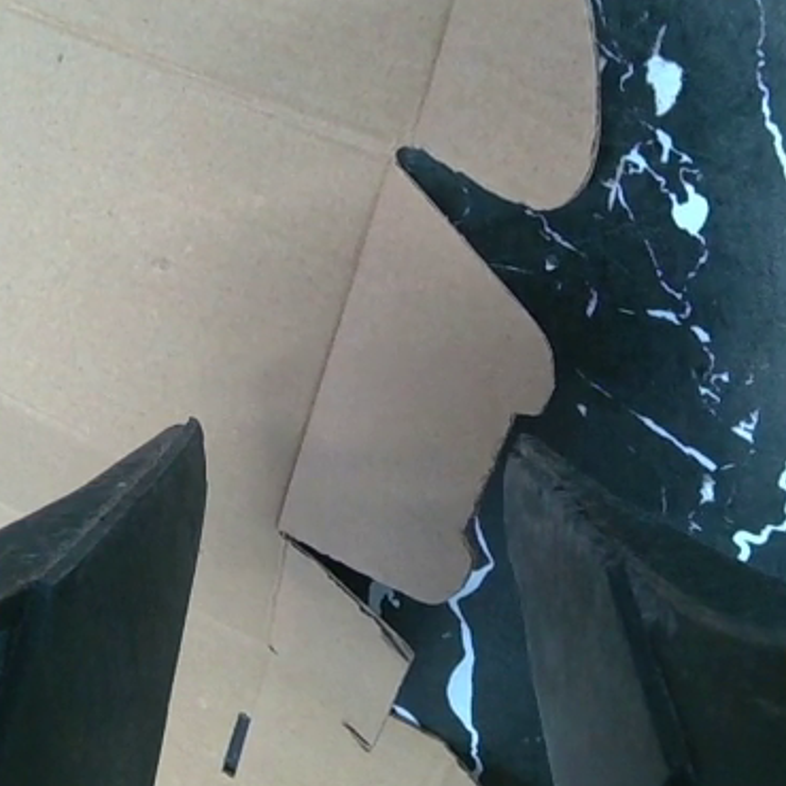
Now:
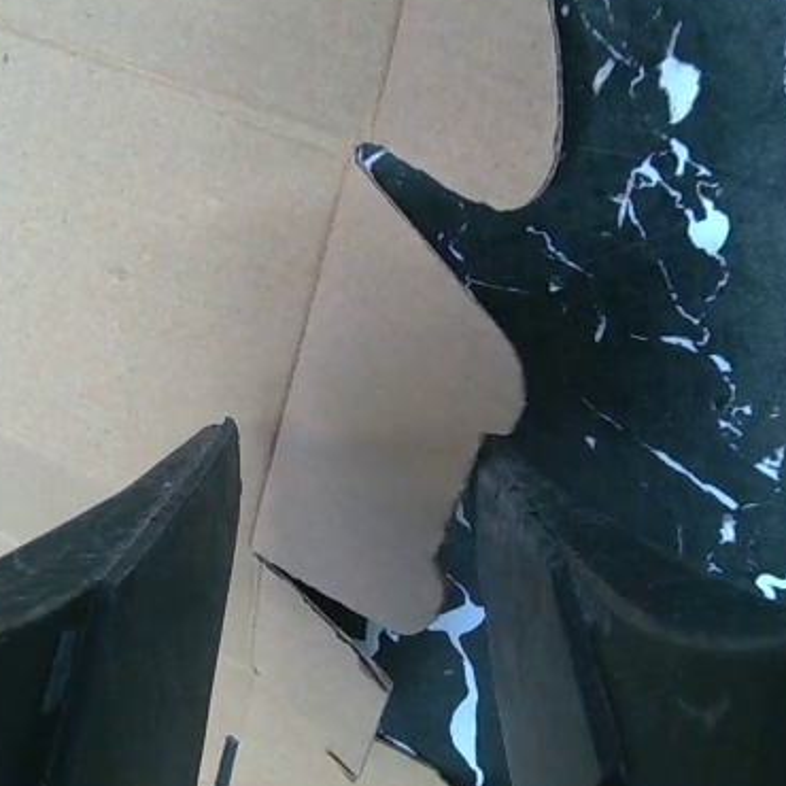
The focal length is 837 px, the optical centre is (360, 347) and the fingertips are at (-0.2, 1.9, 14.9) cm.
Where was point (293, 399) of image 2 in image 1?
[327, 383]
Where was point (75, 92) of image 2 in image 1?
[127, 92]
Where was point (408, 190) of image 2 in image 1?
[448, 190]
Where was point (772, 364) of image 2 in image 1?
[747, 334]
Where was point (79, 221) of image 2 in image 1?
[125, 214]
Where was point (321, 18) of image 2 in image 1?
[370, 30]
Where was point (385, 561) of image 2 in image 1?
[414, 535]
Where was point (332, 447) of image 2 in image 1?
[364, 427]
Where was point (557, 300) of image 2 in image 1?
[553, 278]
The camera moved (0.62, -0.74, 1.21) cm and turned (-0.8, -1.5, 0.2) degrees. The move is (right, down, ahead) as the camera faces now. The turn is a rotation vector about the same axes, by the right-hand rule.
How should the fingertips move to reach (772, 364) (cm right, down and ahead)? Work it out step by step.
Same point in image 1: (747, 334)
Lens distortion: small
With the camera's turn undone = (747, 334) rotated by (0.8, 1.5, -0.2) degrees = (774, 321)
Disparity in y = 321 − 364 = -43 px
Pixels from centre = 321 − 347 = -26 px
Depth = (focal length × move down − pixels from centre × move ahead) ÷ disparity = (837 × (-0.74) − (-26) × 1.21) ÷ (-43) = (-619.38 − (-31.46)) ÷ (-43) = -587.92 ÷ (-43) = 13.7 cm
Right of the camera = (x − centre x) × depth ÷ focal length = (772 − 360) × 13.7 ÷ 837 = 6.7 cm
Down from the camera = (y − centre y) × depth ÷ focal length = (364 − 347) × 13.7 ÷ 837 = 0.3 cm
Offset = (right, down, depth) − fingertips = (6.7, 0.3, 13.7) − (-0.2, 1.9, 14.9) = (6.9, -1.6, -1.2) cm
Between the fingers? no
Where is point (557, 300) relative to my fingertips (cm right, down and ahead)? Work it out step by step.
Same point in image 1: (553, 278)
Lens distortion: small
With the camera's turn undone = (553, 278) rotated by (0.8, 1.5, -0.2) degrees = (576, 265)
Disparity in y = 265 − 300 = -35 px
Pixels from centre = 265 − 347 = -82 px
Depth = (focal length × move down − pixels from centre × move ahead) ÷ disparity = (837 × (-0.74) − (-82) × 1.21) ÷ (-35) = (-619.38 − (-99.22)) ÷ (-35) = -520.16 ÷ (-35) = 14.9 cm
Right of the camera = (x − centre x) × depth ÷ focal length = (557 − 360) × 14.9 ÷ 837 = 3.5 cm
Down from the camera = (y − centre y) × depth ÷ focal length = (300 − 347) × 14.9 ÷ 837 = -0.8 cm
Offset = (right, down, depth) − fingertips = (3.5, -0.8, 14.9) − (-0.2, 1.9, 14.9) = (3.7, -2.7, 0.0) cm
Between the fingers? no
